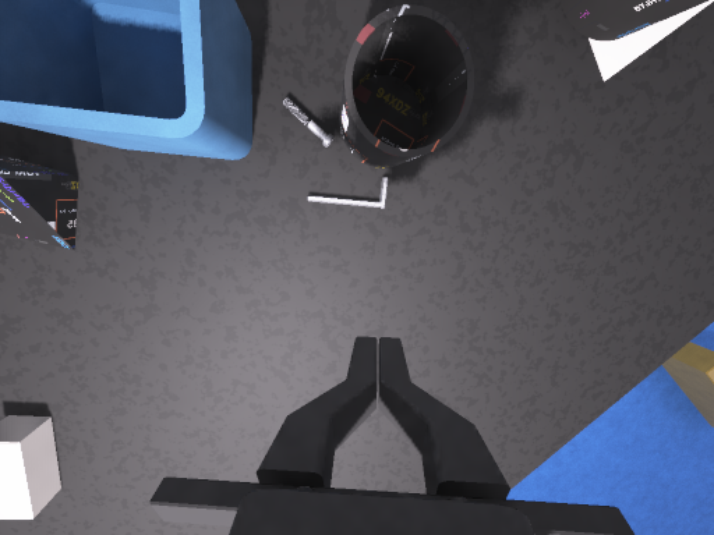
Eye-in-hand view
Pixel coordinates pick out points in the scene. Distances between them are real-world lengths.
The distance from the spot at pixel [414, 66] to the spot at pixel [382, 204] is 8.8 centimeters.
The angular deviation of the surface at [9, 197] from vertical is 48°.
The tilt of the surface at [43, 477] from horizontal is 90°.
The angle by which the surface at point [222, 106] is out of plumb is 0°.
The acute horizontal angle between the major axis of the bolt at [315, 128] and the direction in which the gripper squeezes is 41°.
